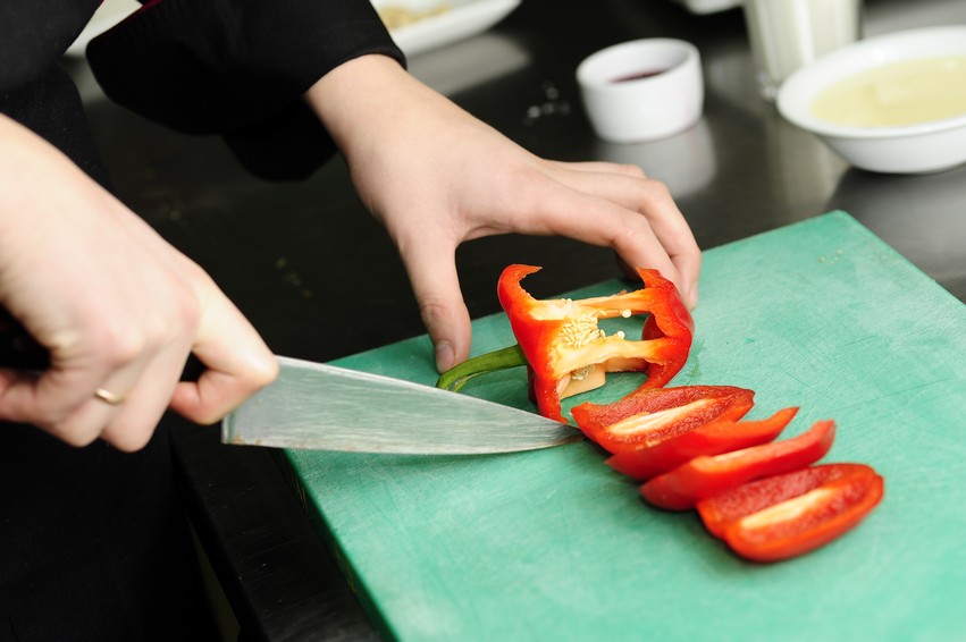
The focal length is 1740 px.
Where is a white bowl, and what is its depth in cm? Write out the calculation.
Pixel: (643, 89)
Edge pixels: (582, 100), (702, 78)
Apparent size = sqrt((702 - 582)**2 + (100 - 78)**2) = 122 px
Actual size ~ 7.3 cm
Distance from the camera = focal length * actual size / apparent size = 1740 * 7.3 / 122 = 104.1 cm
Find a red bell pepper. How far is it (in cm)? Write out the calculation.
Pixel: (586, 344)
Edge pixels: (518, 337), (690, 335)
Apparent size = sqrt((690 - 518)**2 + (337 - 335)**2) = 172 px
Actual size ~ 7.5 cm
Distance from the camera = focal length * actual size / apparent size = 1740 * 7.5 / 172 = 75.9 cm
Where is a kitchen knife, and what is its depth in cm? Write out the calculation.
Pixel: (381, 417)
Edge pixels: (225, 417), (579, 434)
Apparent size = sqrt((579 - 225)**2 + (434 - 417)**2) = 354 px
Actual size ~ 14.4 cm
Distance from the camera = focal length * actual size / apparent size = 1740 * 14.4 / 354 = 70.8 cm
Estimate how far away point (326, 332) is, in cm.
91.5
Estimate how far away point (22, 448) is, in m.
0.788
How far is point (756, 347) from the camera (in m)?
0.769
